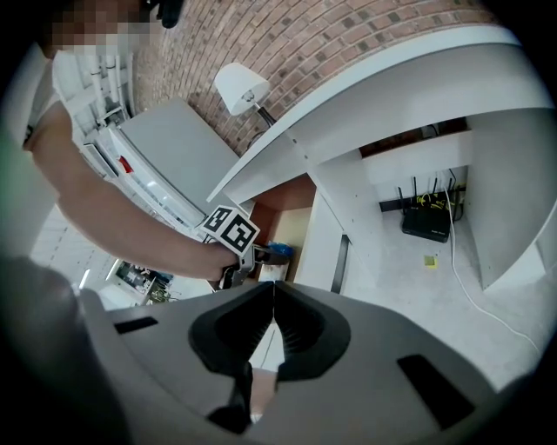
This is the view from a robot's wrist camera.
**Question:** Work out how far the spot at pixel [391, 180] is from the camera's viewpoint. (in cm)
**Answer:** 52.5 centimetres

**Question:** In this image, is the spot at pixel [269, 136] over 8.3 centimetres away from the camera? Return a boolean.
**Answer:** true

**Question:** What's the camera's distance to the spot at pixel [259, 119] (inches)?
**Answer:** 27.2 inches

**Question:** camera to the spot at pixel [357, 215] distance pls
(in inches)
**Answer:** 13.6 inches

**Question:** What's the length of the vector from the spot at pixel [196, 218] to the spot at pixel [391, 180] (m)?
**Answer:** 1.065 metres

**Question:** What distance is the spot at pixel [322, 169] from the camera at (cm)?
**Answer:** 23.6 centimetres

